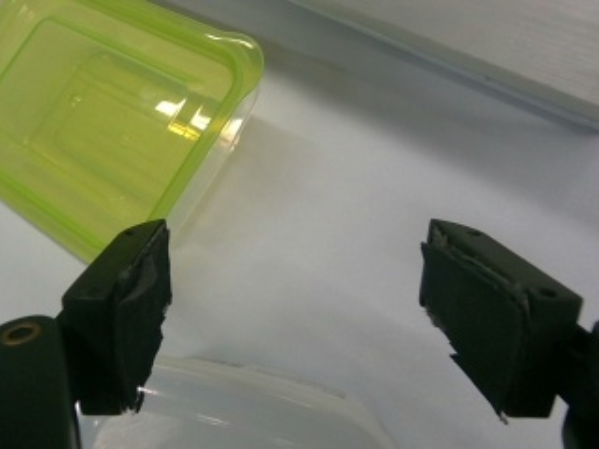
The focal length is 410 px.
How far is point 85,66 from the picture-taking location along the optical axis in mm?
209

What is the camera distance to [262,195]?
205 millimetres

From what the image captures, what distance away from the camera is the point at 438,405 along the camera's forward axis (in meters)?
0.174

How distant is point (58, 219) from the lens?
0.170 metres

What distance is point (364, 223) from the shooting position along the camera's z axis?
0.195m

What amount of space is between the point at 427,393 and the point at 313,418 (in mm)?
49

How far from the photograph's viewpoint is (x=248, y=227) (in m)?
0.203

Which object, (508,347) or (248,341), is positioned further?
(248,341)

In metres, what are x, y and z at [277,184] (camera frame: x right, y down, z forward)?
(-0.011, -0.020, 0.206)

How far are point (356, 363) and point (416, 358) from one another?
25 millimetres

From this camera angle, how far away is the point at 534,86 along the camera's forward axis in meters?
0.185

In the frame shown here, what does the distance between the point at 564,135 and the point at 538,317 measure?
0.155 meters

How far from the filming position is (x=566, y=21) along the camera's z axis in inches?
7.39

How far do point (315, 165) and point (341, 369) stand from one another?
9.7cm

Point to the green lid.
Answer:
(90, 120)

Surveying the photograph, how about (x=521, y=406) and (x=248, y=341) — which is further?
(x=248, y=341)

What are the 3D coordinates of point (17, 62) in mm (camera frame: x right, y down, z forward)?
(-147, -85, 198)
